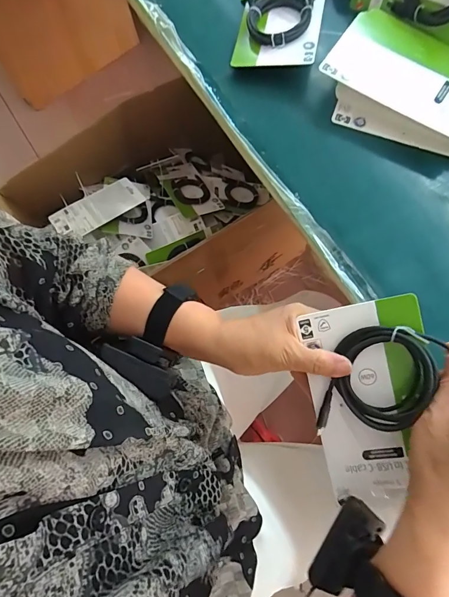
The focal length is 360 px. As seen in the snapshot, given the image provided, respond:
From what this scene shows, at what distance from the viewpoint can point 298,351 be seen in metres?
0.296

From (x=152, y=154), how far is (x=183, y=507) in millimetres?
862

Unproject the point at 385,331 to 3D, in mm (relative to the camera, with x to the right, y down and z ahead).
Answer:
(130, 27, 281)

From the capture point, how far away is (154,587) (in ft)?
0.625

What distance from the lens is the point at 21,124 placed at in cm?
157.3

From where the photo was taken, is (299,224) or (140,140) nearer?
(299,224)

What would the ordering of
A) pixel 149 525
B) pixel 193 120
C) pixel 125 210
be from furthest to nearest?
pixel 193 120
pixel 125 210
pixel 149 525

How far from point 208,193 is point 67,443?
72.5cm

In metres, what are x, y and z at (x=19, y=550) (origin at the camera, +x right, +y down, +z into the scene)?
(-0.086, 0.108, 0.156)

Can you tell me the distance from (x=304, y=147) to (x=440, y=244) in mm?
191

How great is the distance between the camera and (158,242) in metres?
0.800

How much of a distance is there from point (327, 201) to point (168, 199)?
529 millimetres

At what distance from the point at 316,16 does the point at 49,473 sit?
0.557 metres

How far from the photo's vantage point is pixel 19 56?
4.414 feet

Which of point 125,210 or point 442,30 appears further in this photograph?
point 125,210

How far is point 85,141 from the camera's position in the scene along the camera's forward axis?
2.637ft

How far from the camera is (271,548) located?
1.508 ft

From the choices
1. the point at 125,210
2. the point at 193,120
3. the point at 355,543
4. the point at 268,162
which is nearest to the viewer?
the point at 355,543

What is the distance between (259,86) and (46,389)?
16.62 inches

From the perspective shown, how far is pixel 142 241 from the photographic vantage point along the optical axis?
0.783m

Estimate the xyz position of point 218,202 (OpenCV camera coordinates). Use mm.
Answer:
(-10, -215, 834)

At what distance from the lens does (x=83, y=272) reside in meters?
0.333

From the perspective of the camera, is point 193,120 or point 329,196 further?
point 193,120
